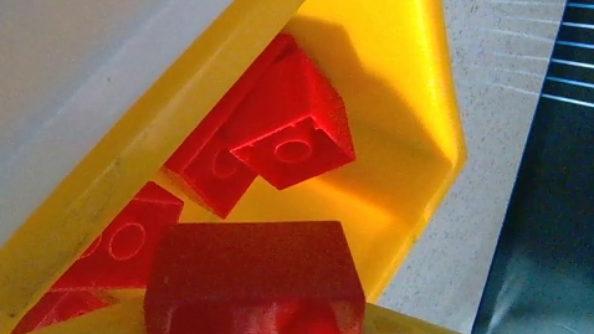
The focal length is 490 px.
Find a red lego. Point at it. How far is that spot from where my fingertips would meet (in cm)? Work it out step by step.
Where the fingertips would meet: at (250, 323), depth ≈ 9.3 cm
Red lego: at (257, 308), depth ≈ 6.8 cm
Forward = object depth − fingertip depth = 6.8 − 9.3 = -2.5 cm
Right of the fingertips ≈ 0.1 cm
Down from the fingertips ≈ -1.1 cm
Straight-line distance = √(forward² + right² + down²) = √((-2.5)² + 0.1² + (-1.1)²) = 2.7 cm
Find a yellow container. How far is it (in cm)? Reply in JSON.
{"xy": [399, 10], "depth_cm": 12.8}
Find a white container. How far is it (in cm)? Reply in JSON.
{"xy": [32, 10], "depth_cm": 9.6}
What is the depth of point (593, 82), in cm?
47.2
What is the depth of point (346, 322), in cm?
7.0
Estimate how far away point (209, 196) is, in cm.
16.7
